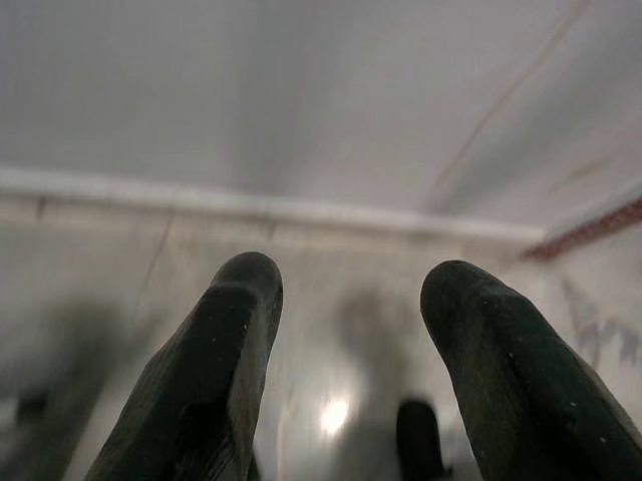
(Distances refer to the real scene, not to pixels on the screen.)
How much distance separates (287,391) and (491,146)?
45.4 centimetres

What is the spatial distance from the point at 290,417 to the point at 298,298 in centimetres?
18.4

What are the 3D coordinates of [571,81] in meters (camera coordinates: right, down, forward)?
(0.233, -0.153, 0.377)

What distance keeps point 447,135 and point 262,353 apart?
43.3cm

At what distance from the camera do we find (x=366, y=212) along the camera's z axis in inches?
25.52

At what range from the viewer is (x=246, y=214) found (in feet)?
2.12

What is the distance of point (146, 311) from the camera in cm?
62.8

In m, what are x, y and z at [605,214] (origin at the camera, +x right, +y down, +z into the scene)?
(0.431, -0.043, 0.613)

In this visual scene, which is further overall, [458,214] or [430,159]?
[458,214]

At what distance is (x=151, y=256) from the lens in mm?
655

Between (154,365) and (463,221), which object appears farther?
(463,221)

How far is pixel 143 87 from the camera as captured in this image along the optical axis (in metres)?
0.39

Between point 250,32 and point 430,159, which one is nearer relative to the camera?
point 250,32

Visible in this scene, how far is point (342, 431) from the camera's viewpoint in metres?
0.62

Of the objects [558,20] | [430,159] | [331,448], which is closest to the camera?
[558,20]

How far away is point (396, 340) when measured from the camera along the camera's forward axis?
679mm

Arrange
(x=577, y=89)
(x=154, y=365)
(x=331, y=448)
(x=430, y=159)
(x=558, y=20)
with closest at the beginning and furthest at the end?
(x=154, y=365) < (x=558, y=20) < (x=577, y=89) < (x=430, y=159) < (x=331, y=448)

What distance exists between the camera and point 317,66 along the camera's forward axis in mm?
363

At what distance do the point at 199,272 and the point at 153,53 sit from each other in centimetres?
37.8

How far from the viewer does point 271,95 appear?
0.40 meters

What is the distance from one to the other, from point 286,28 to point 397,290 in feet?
1.59

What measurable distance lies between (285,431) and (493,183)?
473mm

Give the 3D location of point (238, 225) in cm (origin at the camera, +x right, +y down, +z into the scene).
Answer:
(-14.6, -2.8, 68.0)
